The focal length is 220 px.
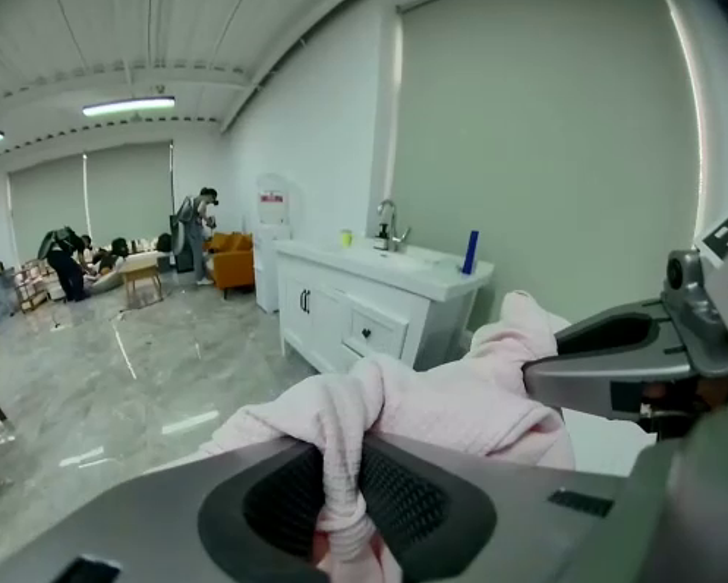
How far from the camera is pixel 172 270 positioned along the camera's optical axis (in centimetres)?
364.1

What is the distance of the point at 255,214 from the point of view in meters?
1.981

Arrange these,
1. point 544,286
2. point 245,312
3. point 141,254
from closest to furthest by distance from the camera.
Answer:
point 544,286 < point 245,312 < point 141,254

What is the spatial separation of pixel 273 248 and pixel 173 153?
381.0 centimetres

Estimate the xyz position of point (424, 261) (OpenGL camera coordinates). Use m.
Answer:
(0.284, 0.145, -1.052)

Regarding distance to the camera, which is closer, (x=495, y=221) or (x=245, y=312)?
(x=495, y=221)

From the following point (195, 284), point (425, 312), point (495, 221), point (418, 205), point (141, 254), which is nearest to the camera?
point (425, 312)

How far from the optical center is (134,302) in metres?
2.089

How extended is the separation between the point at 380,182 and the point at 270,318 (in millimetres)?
1509

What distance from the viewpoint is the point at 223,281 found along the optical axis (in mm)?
2296

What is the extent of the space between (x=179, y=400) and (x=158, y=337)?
961mm

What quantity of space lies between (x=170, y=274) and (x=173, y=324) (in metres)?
2.556

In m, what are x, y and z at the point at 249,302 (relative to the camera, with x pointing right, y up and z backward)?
(-1.297, -0.101, -2.333)

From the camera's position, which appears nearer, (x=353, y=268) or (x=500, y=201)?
(x=353, y=268)

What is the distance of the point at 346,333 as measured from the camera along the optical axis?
0.880 metres

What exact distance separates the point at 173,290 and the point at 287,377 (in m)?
2.713

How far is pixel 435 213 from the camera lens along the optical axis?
122.9cm

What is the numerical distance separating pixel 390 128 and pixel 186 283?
345.5 centimetres

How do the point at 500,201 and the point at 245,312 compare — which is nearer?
the point at 500,201

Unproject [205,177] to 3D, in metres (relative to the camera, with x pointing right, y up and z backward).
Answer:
(-3.127, 2.446, -3.727)

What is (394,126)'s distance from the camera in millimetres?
1290

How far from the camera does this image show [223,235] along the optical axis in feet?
10.717

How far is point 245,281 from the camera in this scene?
8.128 feet
